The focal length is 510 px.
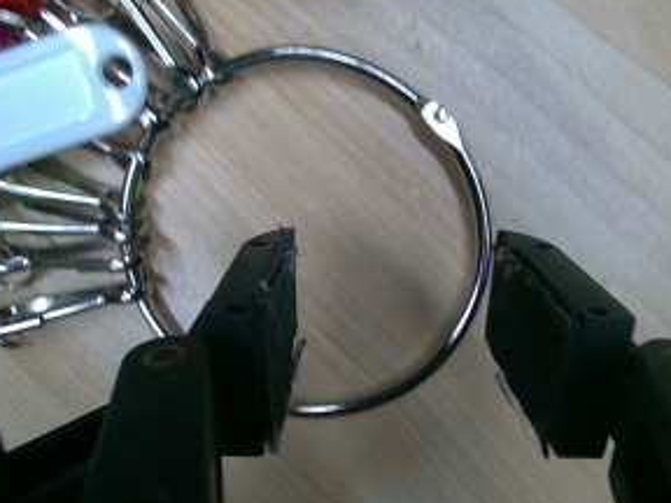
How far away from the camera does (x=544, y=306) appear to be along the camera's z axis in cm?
7.8

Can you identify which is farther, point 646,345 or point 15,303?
point 15,303

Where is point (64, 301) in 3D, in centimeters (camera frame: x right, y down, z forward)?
(-6.5, 1.2, 12.3)

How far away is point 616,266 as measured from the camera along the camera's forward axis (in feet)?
0.415

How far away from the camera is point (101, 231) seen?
0.121 meters

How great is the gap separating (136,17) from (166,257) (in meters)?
0.055

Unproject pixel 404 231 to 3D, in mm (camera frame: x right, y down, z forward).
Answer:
(17, -5, 125)

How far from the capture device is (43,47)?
0.341 ft

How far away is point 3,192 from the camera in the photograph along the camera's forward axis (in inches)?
4.54

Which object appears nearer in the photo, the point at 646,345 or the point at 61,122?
the point at 646,345

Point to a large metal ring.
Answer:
(467, 173)

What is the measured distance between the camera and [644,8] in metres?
0.120

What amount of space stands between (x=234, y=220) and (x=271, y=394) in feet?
0.200

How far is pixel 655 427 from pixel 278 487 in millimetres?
98

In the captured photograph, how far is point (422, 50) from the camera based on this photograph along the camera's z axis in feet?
0.397

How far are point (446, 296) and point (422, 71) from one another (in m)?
0.056

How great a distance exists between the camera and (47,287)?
0.413 ft

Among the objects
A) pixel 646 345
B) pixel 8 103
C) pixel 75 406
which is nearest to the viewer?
pixel 646 345
